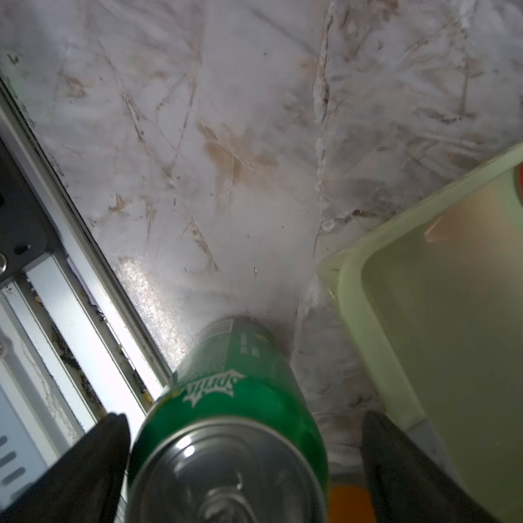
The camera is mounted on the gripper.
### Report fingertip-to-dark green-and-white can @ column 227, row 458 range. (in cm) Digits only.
1.7

